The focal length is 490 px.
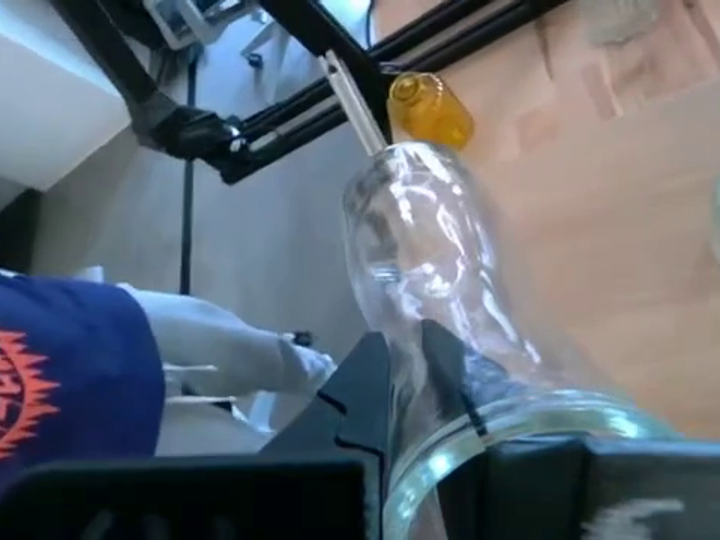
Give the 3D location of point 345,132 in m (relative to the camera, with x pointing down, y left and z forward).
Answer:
(-0.513, 0.053, 1.815)

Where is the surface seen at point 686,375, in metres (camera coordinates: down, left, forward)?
(0.053, -0.163, 0.241)

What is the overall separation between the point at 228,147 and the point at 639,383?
1.988 ft

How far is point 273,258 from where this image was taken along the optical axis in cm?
188.4

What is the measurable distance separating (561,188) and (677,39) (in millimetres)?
248

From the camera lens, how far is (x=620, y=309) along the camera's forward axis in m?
0.266

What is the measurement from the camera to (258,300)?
6.164 ft

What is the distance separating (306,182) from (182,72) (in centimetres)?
131.1

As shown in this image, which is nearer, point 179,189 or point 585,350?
point 585,350

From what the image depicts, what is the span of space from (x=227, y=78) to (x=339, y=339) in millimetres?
1506

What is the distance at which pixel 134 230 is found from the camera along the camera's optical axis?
2578mm

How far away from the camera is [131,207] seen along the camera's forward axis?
2.664 metres

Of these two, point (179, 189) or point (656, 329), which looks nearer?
point (656, 329)

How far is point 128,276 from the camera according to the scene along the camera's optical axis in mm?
2499

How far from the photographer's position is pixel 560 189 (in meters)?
0.303

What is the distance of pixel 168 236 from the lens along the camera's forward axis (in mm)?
2364

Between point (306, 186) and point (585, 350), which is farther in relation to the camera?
point (306, 186)
